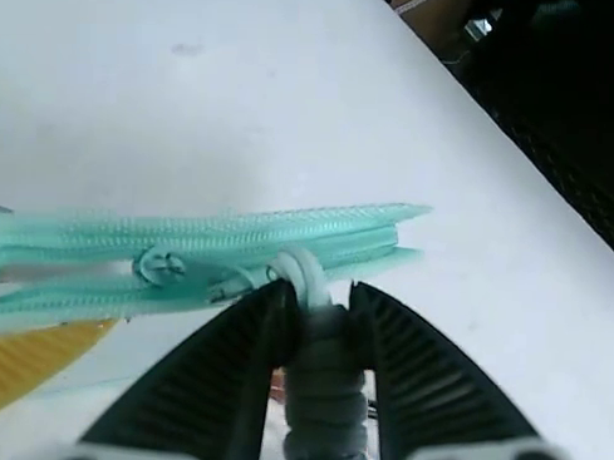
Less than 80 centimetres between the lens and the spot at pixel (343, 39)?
yes
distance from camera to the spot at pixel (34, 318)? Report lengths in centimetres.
13.8 centimetres
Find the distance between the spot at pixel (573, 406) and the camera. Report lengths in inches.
15.6 inches
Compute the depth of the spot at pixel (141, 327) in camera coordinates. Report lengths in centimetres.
33.8 centimetres
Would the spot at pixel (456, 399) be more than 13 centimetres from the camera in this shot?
no
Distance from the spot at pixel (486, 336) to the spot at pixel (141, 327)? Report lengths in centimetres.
23.3 centimetres
